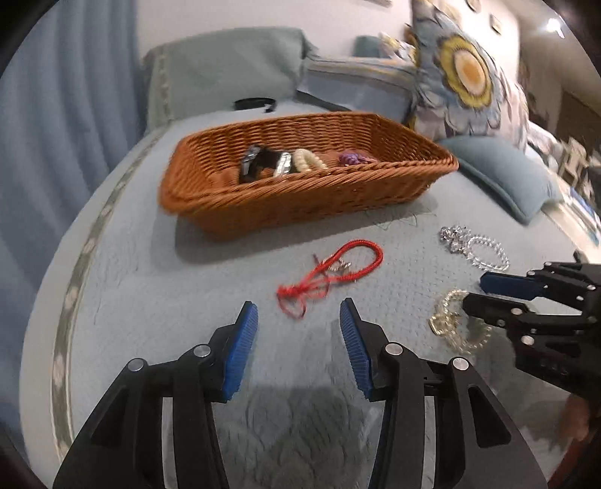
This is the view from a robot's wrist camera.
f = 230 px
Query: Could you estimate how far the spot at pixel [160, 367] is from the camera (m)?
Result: 0.07
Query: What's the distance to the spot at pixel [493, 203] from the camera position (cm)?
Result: 28
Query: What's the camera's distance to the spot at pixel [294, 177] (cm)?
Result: 15
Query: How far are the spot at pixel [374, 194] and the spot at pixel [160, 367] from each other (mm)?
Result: 205
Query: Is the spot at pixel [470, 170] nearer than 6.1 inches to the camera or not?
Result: no
